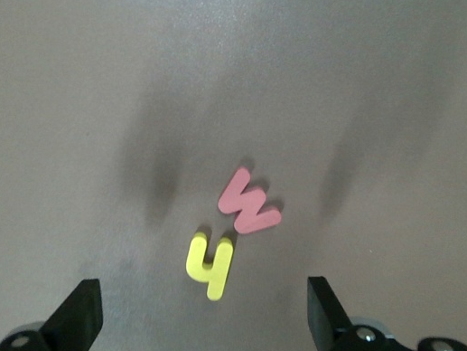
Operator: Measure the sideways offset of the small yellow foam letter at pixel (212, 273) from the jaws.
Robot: Right 0.1 in.
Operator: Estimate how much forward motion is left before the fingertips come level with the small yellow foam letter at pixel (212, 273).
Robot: 1.0 in.
